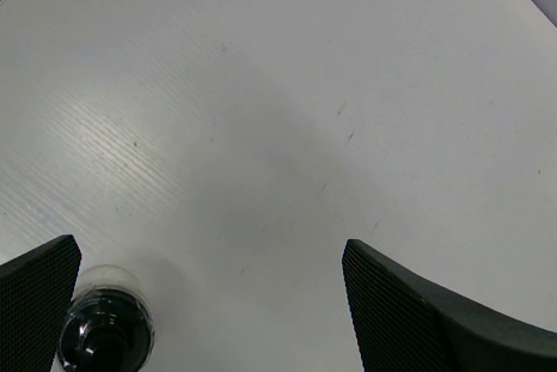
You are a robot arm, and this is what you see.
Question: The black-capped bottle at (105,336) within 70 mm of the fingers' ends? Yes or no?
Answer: no

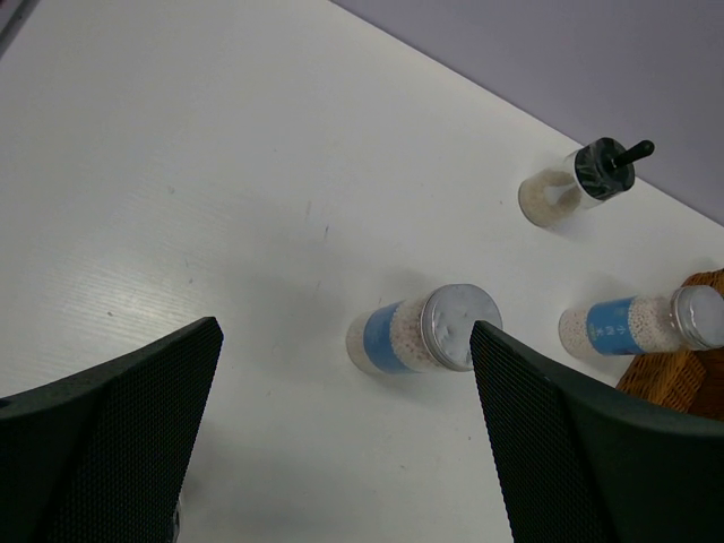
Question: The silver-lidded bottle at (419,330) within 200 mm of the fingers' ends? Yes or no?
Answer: yes

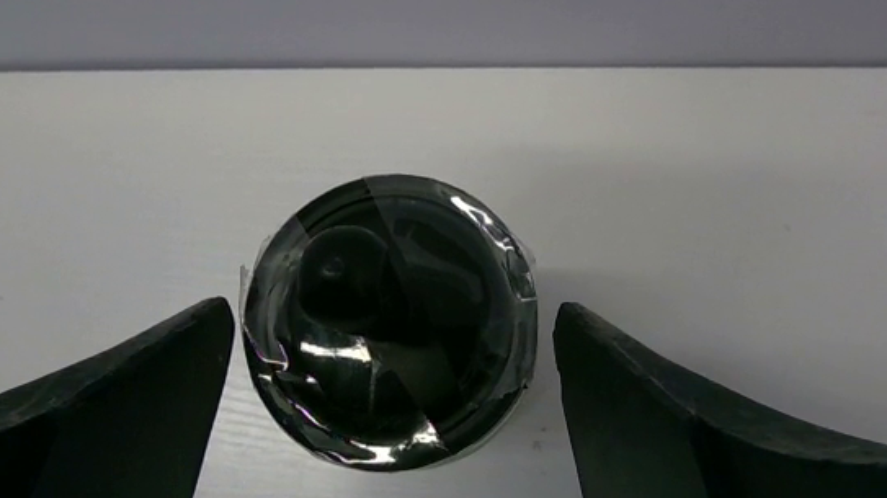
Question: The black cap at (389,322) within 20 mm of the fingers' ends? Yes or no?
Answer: no

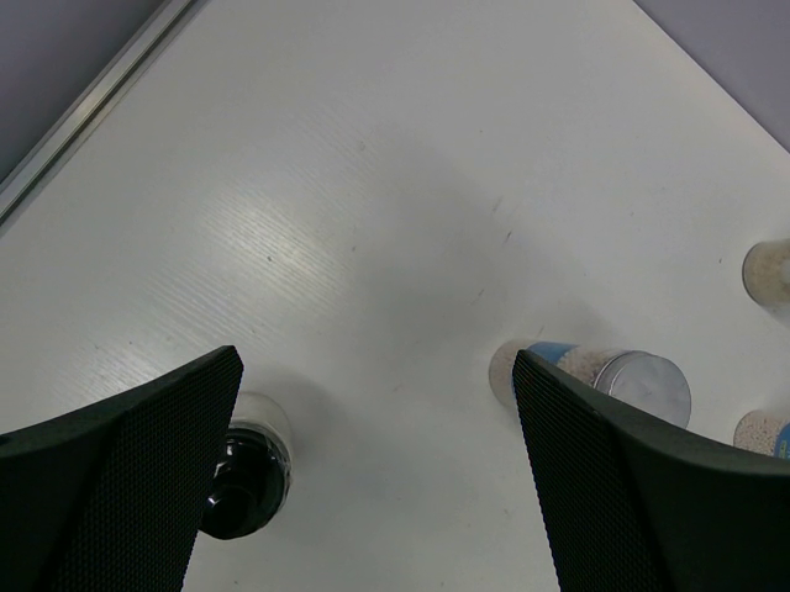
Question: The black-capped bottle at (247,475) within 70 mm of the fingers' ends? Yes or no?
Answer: no

